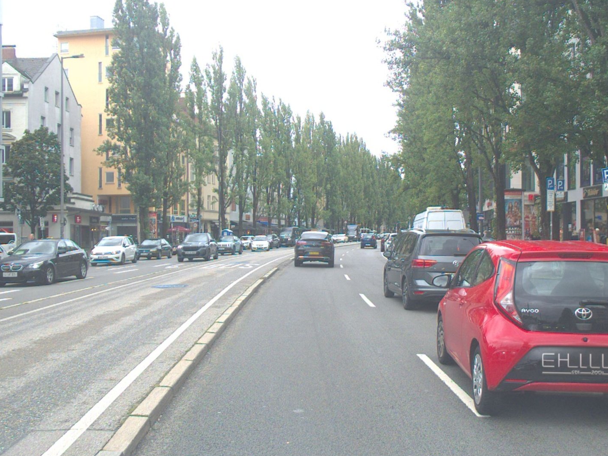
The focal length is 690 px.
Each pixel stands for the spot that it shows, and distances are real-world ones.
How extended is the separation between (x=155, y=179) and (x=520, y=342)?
64293mm

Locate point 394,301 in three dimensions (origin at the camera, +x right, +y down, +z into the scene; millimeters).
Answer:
(2085, 1614, 15955)

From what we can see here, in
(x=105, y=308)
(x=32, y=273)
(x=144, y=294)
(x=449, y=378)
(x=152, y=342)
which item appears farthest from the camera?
(x=32, y=273)

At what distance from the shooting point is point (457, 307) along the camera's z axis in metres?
7.52

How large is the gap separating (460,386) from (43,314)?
8027 millimetres

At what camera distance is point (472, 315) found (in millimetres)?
6534

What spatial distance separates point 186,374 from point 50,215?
6486cm

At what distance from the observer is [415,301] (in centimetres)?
1389

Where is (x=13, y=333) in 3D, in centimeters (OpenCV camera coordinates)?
(-417, 143, 996)

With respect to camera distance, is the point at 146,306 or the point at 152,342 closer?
the point at 152,342

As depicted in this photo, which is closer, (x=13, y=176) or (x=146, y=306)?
(x=146, y=306)

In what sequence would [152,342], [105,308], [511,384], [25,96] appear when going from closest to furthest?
[511,384] → [152,342] → [105,308] → [25,96]

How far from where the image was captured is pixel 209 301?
47.1ft

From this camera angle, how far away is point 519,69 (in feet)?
68.0

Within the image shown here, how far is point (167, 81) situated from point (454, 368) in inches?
2707

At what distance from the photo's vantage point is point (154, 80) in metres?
67.5

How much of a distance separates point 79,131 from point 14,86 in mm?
12819

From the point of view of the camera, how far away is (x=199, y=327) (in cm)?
1021

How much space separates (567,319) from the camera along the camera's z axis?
17.9 ft

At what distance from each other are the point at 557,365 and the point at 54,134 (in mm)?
74432

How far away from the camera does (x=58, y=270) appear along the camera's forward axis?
2318 centimetres

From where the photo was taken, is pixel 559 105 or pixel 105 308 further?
pixel 559 105

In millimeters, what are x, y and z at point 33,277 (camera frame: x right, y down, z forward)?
(-8744, 1535, 22435)
